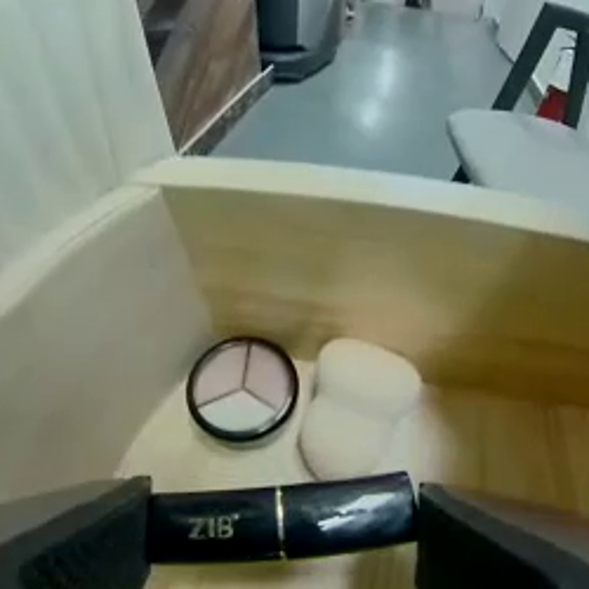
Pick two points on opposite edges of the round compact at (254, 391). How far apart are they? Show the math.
Physical span ≈ 4.9 cm
Opposite edges: (187, 391), (298, 391)
Span in pixels = 298 - 187 = 111 px
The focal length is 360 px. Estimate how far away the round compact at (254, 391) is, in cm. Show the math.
Distance from the camera = focal length × physical span / span in pixels = 360 × 4.9 / 111 = 15.9 cm
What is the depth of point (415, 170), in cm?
117.4
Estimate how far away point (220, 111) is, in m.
1.225
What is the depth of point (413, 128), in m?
1.349
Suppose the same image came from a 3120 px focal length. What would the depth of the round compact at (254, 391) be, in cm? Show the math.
Distance from the camera = focal length × physical span / span in pixels = 3120 × 4.9 / 111 = 137.7 cm
